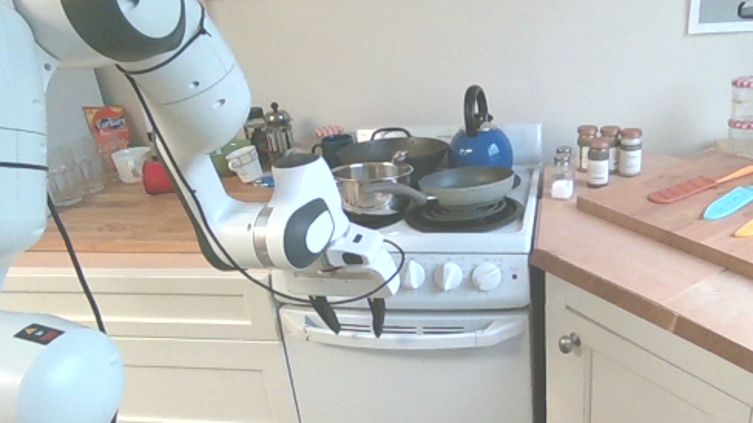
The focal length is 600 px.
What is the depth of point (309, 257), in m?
0.825
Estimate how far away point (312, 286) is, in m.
1.007
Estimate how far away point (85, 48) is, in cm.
49.8
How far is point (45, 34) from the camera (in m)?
0.494
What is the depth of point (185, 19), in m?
0.608
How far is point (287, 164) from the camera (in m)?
0.854
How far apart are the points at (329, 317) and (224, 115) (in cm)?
47.9
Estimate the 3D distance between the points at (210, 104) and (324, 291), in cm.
42.9
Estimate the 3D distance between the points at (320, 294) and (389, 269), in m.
0.149
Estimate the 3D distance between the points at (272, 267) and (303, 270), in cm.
15.9
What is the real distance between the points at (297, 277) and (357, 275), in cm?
11.3
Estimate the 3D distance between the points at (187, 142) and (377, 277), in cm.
36.1
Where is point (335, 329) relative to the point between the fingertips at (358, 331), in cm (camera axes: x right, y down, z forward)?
-4.1, -0.3, 0.1
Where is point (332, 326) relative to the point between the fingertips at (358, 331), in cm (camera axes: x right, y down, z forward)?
-4.6, -0.9, -0.3
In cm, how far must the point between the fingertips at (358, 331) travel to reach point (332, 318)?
5.1
